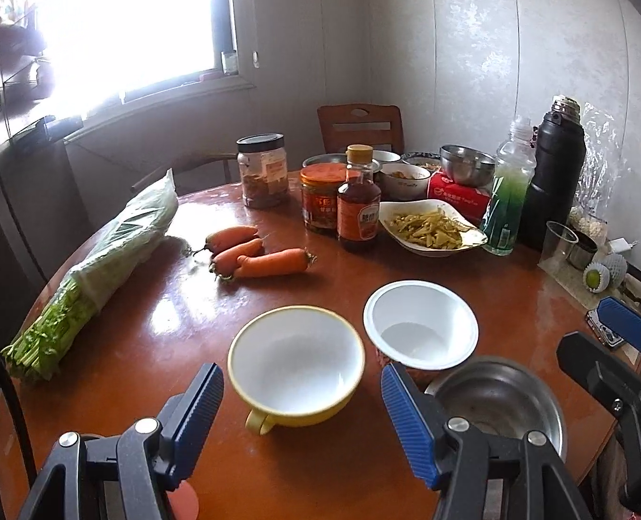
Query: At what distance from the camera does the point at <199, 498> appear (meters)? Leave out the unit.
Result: 0.155
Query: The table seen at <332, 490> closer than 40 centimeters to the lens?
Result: Yes
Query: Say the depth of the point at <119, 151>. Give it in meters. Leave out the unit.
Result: 1.013
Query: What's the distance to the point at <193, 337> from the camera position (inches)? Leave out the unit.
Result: 11.7
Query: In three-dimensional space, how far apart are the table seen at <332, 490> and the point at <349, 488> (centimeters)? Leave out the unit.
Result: 1.4
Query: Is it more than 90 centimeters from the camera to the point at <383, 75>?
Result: Yes
